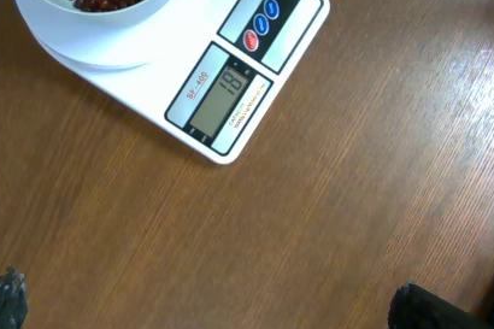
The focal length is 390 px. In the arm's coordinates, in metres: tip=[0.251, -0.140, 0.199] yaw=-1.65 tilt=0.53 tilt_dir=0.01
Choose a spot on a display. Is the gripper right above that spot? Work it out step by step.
Display: at (228, 88)
Going straight down, the gripper lands at: (226, 225)
Gap right in the picture ≈ 0.001 m
Gap up in the picture ≈ 0.103 m
Picture right, in the arm's axes = (cos(yaw), sin(yaw)) = (cos(-1.65), sin(-1.65)) = (-0.079, -0.997)
Picture up, in the arm's axes = (-sin(yaw), cos(yaw)) = (0.997, -0.079)
Move = gap right × picture right + gap up × picture up = 0.001 × (-0.079, -0.997) + 0.103 × (0.997, -0.079) = (0.103, -0.009) m
Goal = tip + move = (0.251, -0.140) + (0.103, -0.009) = (0.354, -0.149) m
Distance to move = √(0.103² + (-0.009)²) = 0.103 m
Lined up (within 0.02 m)? 0.103 ≥ 0.02, so no
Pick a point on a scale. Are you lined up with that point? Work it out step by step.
Scale: at (195, 65)
Going straight down, the gripper lands at: (226, 225)
Gap right in the picture ≈ -0.022 m
Gap up in the picture ≈ 0.119 m
Picture right, in the arm's axes = (cos(yaw), sin(yaw)) = (cos(-1.65), sin(-1.65)) = (-0.079, -0.997)
Picture up, in the arm's axes = (-sin(yaw), cos(yaw)) = (0.997, -0.079)
Move = gap right × picture right + gap up × picture up = -0.022 × (-0.079, -0.997) + 0.119 × (0.997, -0.079) = (0.120, 0.013) m
Goal = tip + move = (0.251, -0.140) + (0.120, 0.013) = (0.371, -0.127) m
Distance to move = √(0.120² + 0.013²) = 0.121 m
Lined up (within 0.02 m)? 0.121 ≥ 0.02, so no
